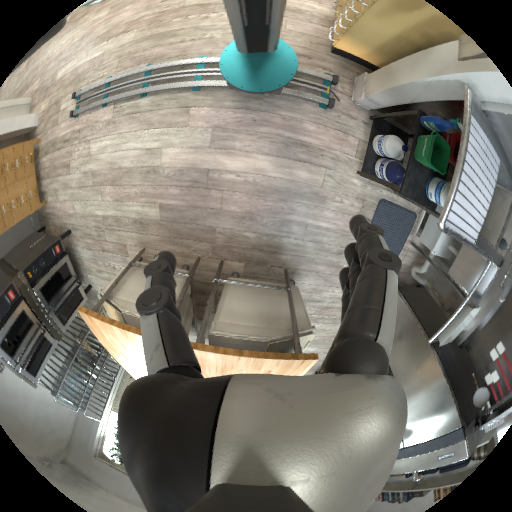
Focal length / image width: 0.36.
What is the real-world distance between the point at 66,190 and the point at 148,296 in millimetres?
2417

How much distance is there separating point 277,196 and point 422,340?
1.76 m

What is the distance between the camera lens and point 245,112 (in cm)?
96.4

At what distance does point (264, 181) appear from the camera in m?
1.23

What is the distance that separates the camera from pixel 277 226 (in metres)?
1.42

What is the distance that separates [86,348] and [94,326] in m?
1.88

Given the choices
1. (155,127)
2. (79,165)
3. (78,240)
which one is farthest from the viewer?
(78,240)

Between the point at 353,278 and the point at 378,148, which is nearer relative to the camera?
the point at 353,278

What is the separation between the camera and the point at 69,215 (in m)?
1.33

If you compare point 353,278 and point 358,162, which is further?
point 358,162

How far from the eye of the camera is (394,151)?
78.1 cm

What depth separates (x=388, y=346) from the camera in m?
0.04

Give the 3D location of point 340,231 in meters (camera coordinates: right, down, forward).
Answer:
(0.707, -0.205, 1.426)

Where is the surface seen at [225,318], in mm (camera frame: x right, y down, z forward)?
(-204, 417, 1175)

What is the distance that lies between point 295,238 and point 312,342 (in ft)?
5.60

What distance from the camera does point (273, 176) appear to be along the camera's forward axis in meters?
1.21

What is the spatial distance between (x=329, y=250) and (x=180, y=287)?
1284 millimetres

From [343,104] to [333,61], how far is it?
0.36 metres

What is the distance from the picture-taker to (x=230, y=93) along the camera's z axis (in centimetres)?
88.3

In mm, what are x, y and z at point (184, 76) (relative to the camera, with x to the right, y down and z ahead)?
(-490, -1229, 766)

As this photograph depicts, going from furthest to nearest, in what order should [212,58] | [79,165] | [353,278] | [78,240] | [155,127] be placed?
1. [78,240]
2. [79,165]
3. [155,127]
4. [212,58]
5. [353,278]

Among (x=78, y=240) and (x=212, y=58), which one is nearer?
(x=212, y=58)

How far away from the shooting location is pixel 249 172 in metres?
1.20
